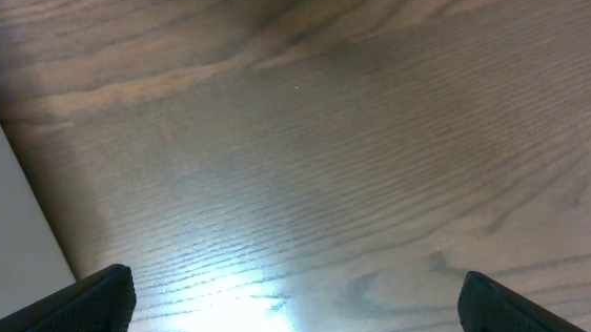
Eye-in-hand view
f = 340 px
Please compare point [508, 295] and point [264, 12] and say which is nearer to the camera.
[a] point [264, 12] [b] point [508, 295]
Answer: b
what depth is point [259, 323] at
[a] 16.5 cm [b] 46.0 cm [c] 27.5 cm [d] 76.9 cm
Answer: c
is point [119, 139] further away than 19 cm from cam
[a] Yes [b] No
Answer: a
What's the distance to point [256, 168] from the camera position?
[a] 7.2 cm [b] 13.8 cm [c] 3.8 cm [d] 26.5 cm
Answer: d
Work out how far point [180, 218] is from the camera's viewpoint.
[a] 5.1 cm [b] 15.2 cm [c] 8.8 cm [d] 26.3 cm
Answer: d
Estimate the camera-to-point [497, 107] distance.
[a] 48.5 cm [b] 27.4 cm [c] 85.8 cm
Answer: b
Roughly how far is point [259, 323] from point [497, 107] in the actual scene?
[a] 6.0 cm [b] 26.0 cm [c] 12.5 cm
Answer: b
